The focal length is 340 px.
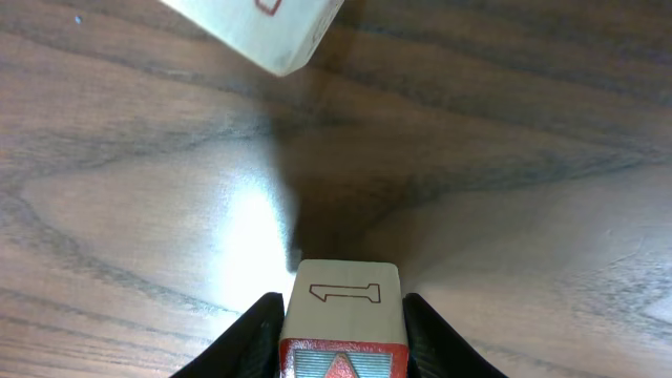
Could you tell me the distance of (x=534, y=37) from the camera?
2.96 inches

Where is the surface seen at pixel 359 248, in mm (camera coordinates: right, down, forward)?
(6, 17, 101)

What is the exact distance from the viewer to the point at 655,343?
4.34 inches

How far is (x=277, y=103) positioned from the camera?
0.084m

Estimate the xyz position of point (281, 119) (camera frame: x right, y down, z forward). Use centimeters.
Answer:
(-1.4, -1.8, 8.6)

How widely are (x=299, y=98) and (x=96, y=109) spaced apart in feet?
0.175

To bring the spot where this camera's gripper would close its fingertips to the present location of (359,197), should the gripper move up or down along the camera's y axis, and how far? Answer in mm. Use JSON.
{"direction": "up", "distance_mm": 31}

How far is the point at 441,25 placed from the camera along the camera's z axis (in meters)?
0.075

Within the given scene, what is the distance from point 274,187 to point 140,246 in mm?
48

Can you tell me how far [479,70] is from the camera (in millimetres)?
79

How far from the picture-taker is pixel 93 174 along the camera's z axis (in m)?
0.095

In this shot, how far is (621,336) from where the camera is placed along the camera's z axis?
0.360 ft

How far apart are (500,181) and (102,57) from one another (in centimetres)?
10.5

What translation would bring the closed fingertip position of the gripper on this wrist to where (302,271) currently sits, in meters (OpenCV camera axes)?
(-0.009, -0.011, 0.001)

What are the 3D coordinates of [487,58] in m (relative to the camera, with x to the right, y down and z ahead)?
(0.034, -0.030, 0.078)

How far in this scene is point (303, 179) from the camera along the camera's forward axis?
9.2 cm

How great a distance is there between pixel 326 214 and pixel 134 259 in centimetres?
6.4

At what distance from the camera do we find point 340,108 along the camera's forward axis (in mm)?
84

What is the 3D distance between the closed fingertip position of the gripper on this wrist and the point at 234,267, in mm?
35

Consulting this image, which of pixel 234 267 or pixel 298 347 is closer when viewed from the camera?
pixel 298 347

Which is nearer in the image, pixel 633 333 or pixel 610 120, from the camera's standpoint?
pixel 610 120

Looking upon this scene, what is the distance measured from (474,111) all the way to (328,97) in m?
0.036

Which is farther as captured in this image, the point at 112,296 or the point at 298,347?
the point at 112,296

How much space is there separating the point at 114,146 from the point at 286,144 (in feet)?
0.154

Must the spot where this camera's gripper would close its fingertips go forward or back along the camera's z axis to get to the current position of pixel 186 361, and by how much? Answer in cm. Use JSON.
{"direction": "forward", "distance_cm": 3.0}
